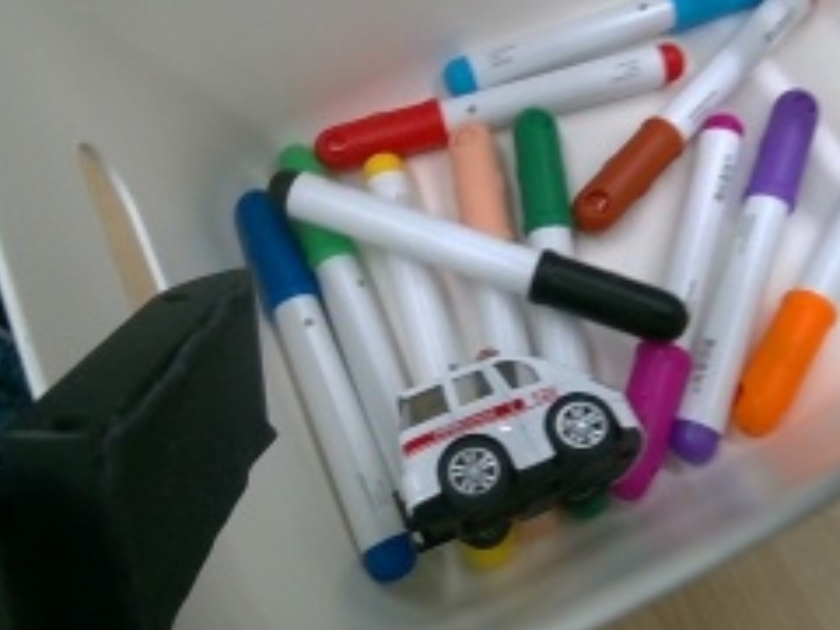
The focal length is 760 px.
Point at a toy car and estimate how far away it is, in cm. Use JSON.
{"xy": [523, 435], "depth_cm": 18.8}
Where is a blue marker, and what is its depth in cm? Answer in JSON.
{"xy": [285, 274], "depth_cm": 23.2}
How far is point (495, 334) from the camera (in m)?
0.234
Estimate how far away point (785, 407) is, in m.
0.227
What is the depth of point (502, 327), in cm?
23.5
